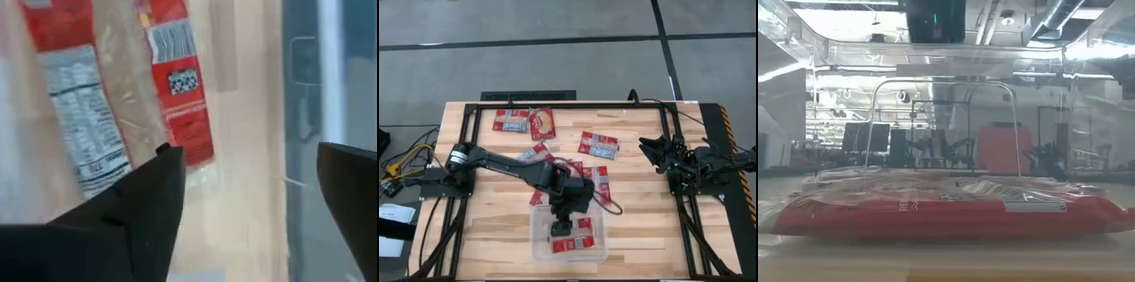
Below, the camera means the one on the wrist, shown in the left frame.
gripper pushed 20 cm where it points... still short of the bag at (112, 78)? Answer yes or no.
no

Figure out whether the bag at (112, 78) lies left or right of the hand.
left

